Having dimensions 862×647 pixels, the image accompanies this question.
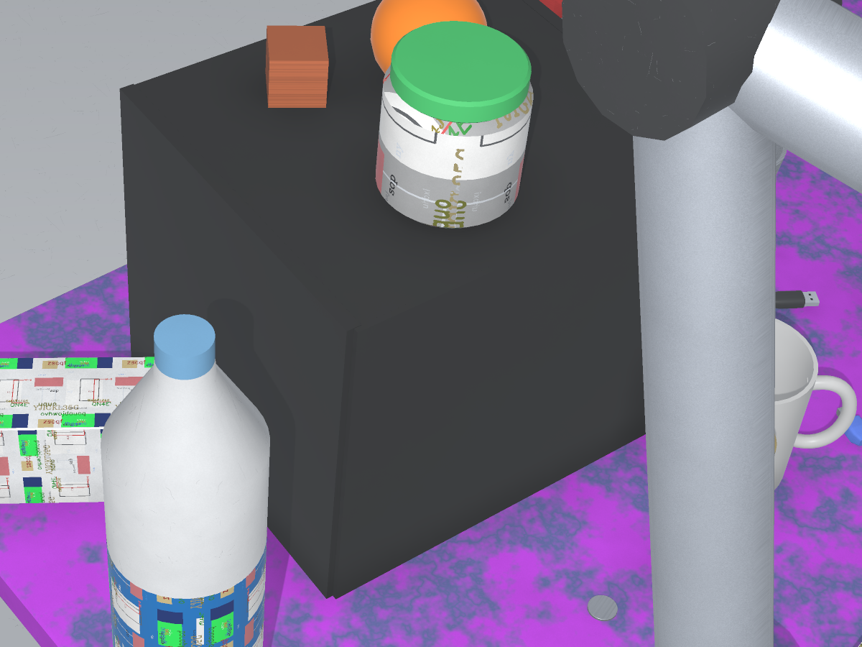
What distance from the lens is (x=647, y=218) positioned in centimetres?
72.6

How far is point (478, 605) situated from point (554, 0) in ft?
6.948

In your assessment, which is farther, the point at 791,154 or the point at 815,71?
the point at 791,154

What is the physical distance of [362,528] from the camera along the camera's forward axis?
3.731 feet

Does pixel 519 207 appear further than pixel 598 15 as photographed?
Yes

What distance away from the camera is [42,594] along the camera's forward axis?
115.5cm

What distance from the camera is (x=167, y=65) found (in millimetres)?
3008

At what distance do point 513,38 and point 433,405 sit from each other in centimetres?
26.9

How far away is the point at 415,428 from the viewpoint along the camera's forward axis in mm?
1101

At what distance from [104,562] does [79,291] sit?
25.4 cm

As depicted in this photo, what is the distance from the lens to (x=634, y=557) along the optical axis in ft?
3.997

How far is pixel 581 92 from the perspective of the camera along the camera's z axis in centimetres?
117.3

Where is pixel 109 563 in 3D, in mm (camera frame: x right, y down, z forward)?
(-177, 132, 998)

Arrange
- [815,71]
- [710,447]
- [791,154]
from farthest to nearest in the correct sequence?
1. [791,154]
2. [710,447]
3. [815,71]

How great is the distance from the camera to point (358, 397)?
1.042 m

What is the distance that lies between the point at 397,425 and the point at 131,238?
25.1cm

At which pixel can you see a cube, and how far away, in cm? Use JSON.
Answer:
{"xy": [297, 66], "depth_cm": 111.4}

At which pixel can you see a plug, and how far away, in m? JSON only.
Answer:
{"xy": [795, 299], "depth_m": 1.399}

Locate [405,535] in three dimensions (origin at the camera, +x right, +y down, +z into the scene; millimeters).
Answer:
(-17, 137, 1177)
